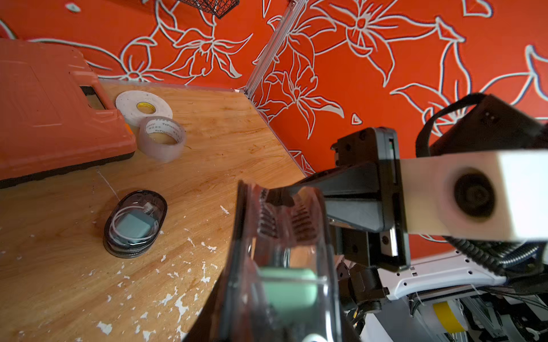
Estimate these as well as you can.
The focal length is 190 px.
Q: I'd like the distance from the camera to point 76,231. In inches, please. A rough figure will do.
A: Roughly 12 inches from the viewpoint.
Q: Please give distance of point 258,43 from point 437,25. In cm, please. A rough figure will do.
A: That's roughly 57 centimeters.
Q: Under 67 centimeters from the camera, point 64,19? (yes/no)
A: Yes.
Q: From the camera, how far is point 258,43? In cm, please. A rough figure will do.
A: I'd estimate 75 centimeters.
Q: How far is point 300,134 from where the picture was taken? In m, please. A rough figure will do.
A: The camera is 0.83 meters from point 300,134.
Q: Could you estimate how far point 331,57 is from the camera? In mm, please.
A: Close to 693 millimeters.
